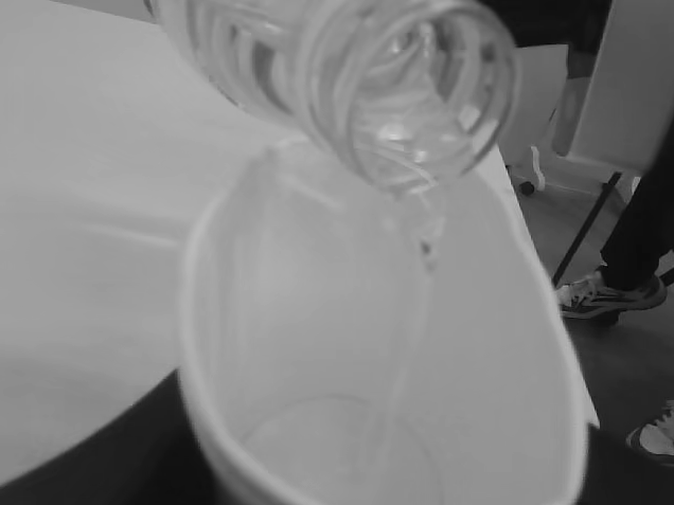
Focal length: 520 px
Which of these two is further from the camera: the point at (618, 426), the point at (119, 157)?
I think the point at (618, 426).
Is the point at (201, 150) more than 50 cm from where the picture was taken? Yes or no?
No
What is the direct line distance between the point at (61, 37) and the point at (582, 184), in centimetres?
Just about 209.5 cm.
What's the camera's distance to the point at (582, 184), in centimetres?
213.1 cm or so.
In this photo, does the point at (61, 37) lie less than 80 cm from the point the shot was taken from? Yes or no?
Yes
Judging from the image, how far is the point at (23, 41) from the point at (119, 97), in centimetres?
Around 11.2 cm.
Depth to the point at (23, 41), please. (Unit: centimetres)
41.5 cm.
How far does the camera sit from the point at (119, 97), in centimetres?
I'd say 38.0 cm.
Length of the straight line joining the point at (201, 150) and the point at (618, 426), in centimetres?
It comes to 119.7 cm.
